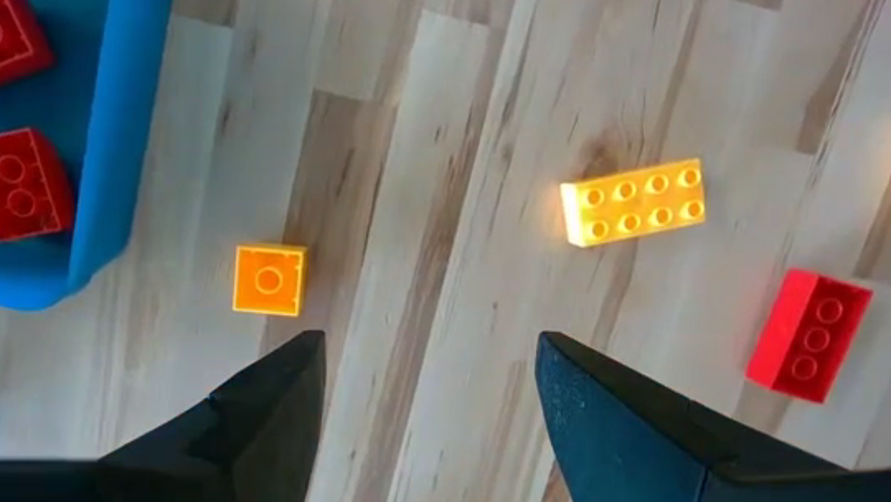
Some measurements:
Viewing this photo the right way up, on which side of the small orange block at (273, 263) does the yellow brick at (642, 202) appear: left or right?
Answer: right
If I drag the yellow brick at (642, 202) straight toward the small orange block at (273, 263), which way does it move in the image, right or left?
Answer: left
